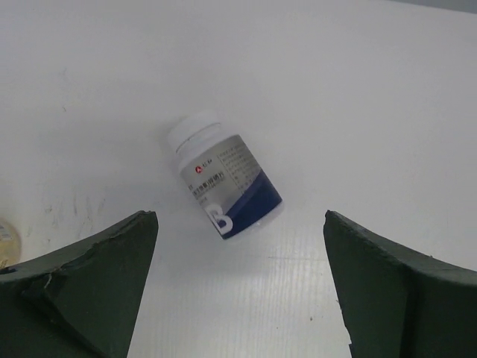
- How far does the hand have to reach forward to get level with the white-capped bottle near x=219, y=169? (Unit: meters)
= 0.056
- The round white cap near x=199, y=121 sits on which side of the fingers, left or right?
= left
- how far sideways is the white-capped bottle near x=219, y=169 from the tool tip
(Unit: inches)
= left: 0.6
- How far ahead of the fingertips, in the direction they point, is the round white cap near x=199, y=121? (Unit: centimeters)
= 11.3
